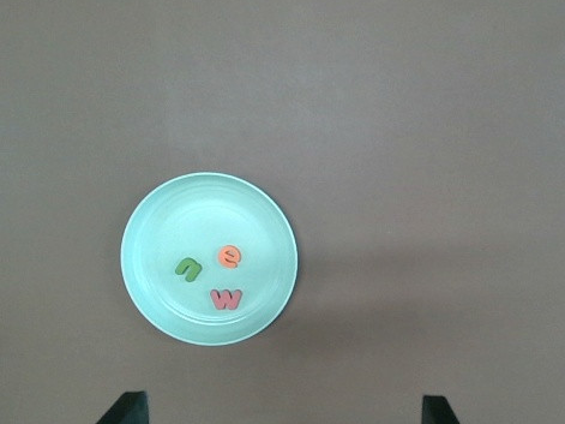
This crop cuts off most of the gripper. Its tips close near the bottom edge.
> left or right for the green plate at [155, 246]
My answer: left.
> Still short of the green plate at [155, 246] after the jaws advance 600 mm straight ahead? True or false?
false
